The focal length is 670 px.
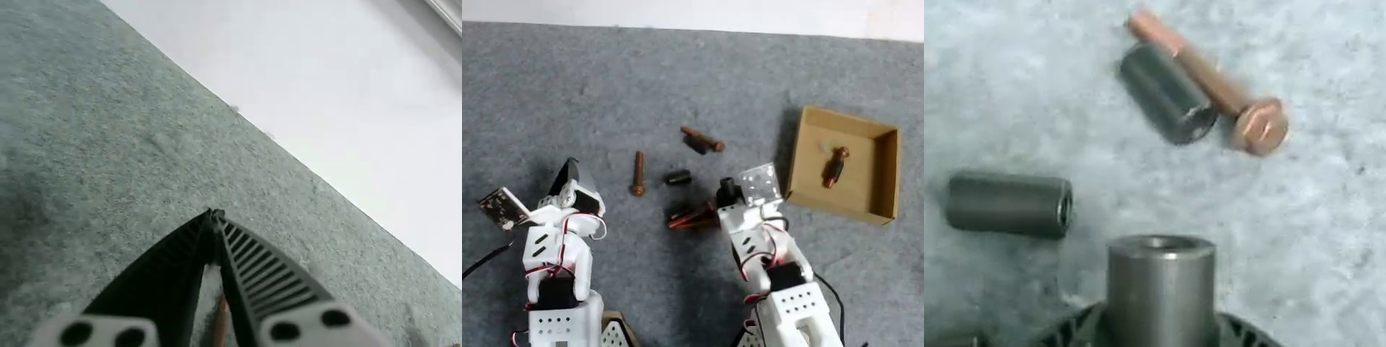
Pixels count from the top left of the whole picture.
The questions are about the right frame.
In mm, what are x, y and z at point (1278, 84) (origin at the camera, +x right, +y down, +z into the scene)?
(43, -31, 235)

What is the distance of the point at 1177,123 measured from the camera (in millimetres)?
211

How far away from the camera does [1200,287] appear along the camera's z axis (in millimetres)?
116

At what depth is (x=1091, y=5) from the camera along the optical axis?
25.6 centimetres

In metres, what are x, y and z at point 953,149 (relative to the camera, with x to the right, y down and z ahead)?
(-0.064, -0.007, 0.219)

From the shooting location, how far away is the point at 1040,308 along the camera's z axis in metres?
0.189

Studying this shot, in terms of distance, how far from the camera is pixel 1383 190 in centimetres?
21.1

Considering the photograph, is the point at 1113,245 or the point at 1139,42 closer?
the point at 1113,245

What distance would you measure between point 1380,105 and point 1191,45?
2.73 inches

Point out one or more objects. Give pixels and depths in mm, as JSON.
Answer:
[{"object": "upright black sleeve", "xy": [1160, 290], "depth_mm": 113}]

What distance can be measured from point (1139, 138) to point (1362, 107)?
0.077m

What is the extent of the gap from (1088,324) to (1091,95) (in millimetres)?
125

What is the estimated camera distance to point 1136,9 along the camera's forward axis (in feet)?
0.835

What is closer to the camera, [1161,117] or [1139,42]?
[1161,117]

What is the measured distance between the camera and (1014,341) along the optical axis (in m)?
0.184

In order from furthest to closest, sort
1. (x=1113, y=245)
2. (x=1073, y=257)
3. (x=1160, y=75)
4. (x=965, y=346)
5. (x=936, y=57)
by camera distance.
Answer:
(x=936, y=57) → (x=1160, y=75) → (x=1073, y=257) → (x=965, y=346) → (x=1113, y=245)

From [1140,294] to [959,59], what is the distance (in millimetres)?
154

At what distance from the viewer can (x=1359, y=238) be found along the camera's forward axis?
7.90 inches
